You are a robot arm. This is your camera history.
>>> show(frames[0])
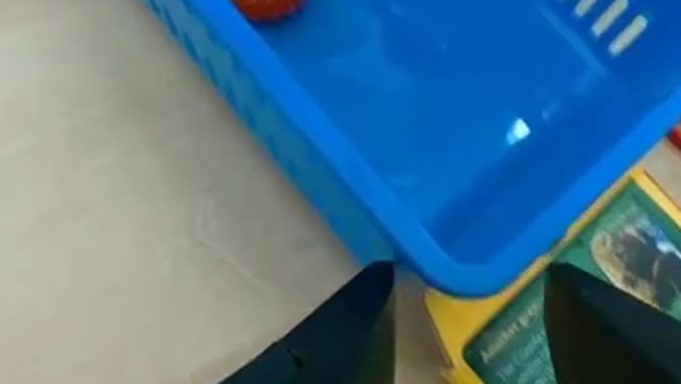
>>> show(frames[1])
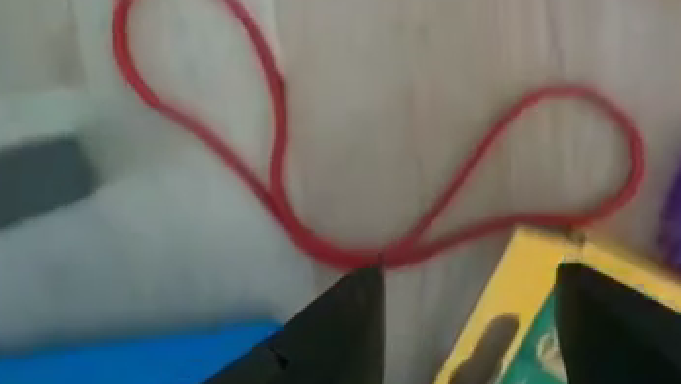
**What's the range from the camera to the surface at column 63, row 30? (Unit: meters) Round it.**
~0.15 m.

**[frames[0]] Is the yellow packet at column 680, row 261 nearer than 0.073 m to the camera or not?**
No.

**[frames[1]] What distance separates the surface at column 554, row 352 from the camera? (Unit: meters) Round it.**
~0.14 m.

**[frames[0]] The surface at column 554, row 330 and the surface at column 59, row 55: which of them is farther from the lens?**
The surface at column 59, row 55.

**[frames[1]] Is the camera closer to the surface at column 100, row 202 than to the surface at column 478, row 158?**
No.

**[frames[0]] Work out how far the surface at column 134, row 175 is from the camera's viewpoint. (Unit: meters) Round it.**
~0.14 m.

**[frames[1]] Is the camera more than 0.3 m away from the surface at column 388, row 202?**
No.

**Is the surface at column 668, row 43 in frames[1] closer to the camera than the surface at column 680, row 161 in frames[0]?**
Yes.

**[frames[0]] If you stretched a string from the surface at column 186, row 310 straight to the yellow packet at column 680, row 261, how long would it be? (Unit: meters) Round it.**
~0.11 m.

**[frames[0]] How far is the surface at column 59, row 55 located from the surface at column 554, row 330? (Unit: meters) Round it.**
~0.12 m.

